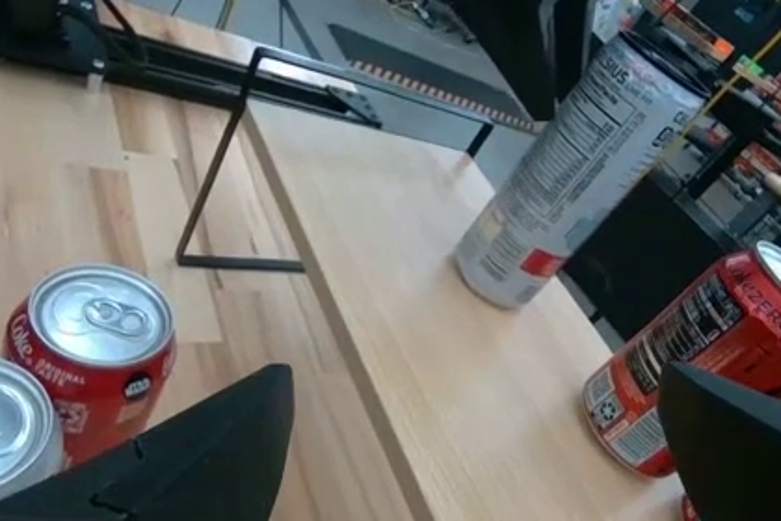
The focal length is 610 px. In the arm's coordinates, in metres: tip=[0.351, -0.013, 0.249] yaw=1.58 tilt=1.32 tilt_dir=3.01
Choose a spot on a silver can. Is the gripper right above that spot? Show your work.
Silver can: at (571, 173)
Going straight down, the gripper lands: below the image
Offset right in the image ≈ 0.081 m
Offset up in the image ≈ 0.196 m
Image right, in the arm's axes = (cos(yaw), sin(yaw)) = (cos(1.58), sin(1.58)) = (-0.009, 1.000)
Image up, in the arm's axes = (-sin(yaw), cos(yaw)) = (-1.000, -0.009)
Move = offset right × image right + offset up × image up = 0.081 × (-0.009, 1.000) + 0.196 × (-1.000, -0.009) = (-0.197, 0.079) m
New position = tip + move = (0.351, -0.013) + (-0.197, 0.079) = (0.154, 0.066) m
Distance to move = √((-0.197)² + 0.079²) = 0.212 m
Lined up (within 0.02 m)? 0.212 ≥ 0.02, so no
